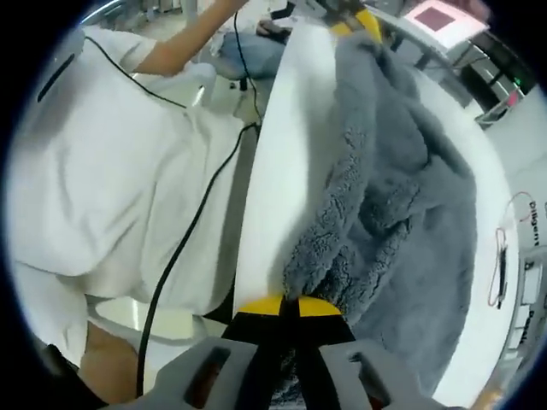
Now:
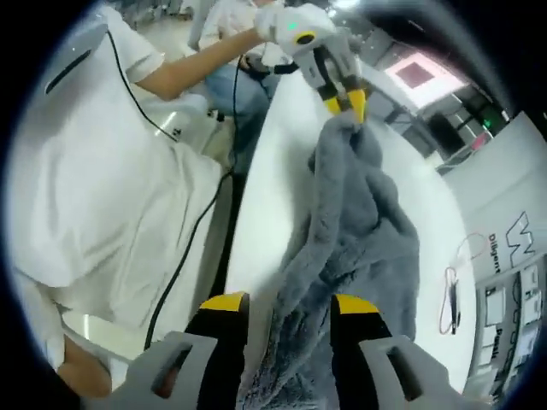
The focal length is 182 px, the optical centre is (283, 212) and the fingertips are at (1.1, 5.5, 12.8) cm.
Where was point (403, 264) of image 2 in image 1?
[462, 213]
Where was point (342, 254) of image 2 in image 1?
[391, 195]
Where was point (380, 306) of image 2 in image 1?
[437, 264]
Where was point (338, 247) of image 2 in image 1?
[385, 186]
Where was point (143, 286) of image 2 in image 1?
[167, 250]
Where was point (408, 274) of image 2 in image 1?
[466, 226]
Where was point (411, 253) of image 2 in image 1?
[470, 199]
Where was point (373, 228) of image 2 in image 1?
[423, 165]
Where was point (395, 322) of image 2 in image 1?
[451, 287]
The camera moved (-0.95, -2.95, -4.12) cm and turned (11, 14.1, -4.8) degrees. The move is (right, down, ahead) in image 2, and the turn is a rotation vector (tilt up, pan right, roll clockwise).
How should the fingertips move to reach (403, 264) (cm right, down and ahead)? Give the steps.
In image 1: (462, 213)
Lens distortion: too large to triangulate
Depth by eye ≈ 21.7 cm
Right of the camera ≈ 17.8 cm
Down from the camera ≈ 7.6 cm
Offset = (right, down, depth) - fingertips = (17.8, 7.6, 21.7) - (1.1, 5.5, 12.8) = (16.7, 2.1, 8.9) cm
Would closing now pinch that exact spot? no
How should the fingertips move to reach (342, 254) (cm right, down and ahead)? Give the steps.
In image 1: (391, 195)
Lens distortion: too large to triangulate
Depth by eye ≈ 19.0 cm
Right of the camera ≈ 6.5 cm
Down from the camera ≈ 4.6 cm
Offset = (right, down, depth) - fingertips = (6.5, 4.6, 19.0) - (1.1, 5.5, 12.8) = (5.4, -0.9, 6.2) cm
Would closing now pinch that exact spot? no
